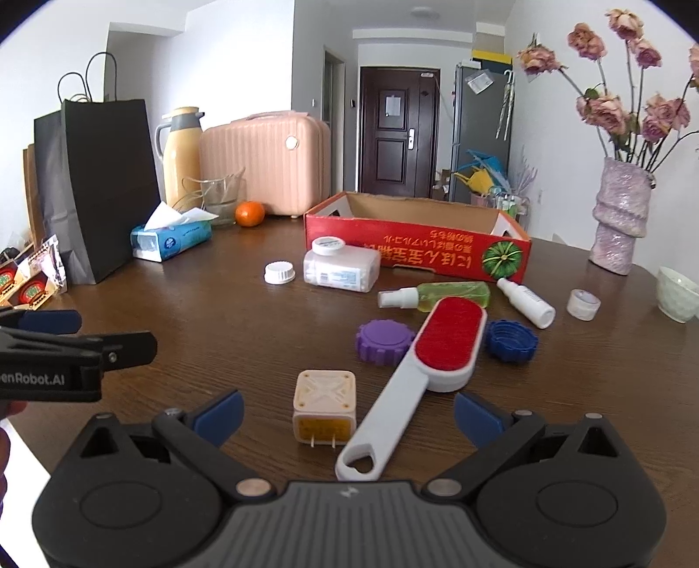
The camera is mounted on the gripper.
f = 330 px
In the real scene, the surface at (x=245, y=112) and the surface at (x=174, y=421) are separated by 129.3 in, point to point.
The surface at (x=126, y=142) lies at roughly 17.7 in from the camera.
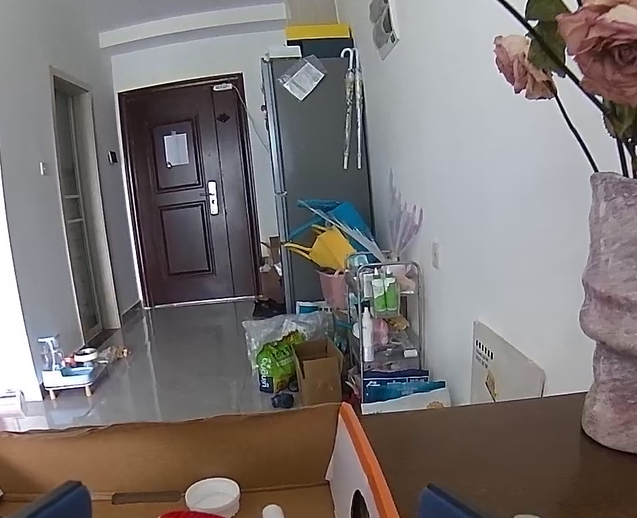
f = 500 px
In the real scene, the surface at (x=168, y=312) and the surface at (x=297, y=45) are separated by 105.3 in, point to point.
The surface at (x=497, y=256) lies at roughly 49.6 in from the camera.
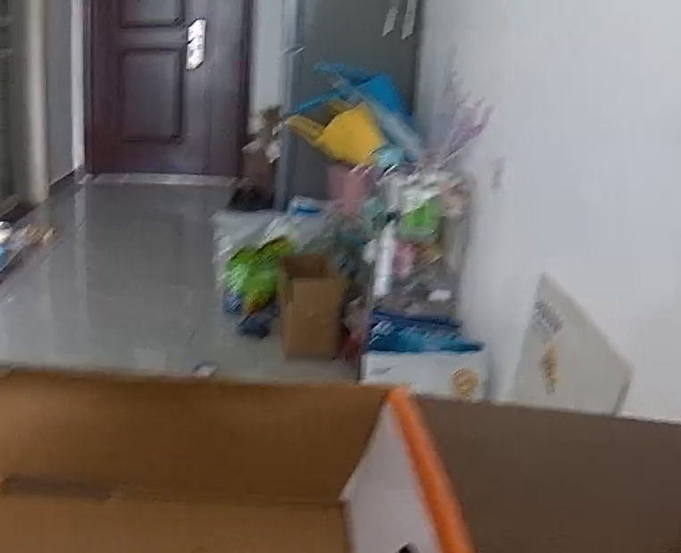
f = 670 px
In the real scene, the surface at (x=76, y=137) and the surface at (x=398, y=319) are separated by 133.0 in, point to point.
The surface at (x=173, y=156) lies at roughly 178.0 in from the camera.
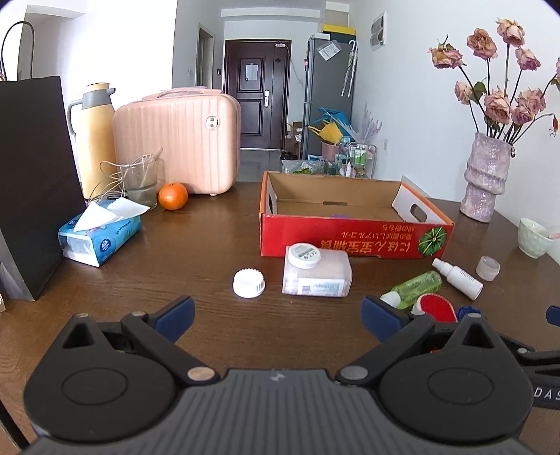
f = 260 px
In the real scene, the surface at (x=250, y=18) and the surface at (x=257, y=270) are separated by 194.8 in, point to point.
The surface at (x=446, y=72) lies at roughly 37.1 in from the camera.
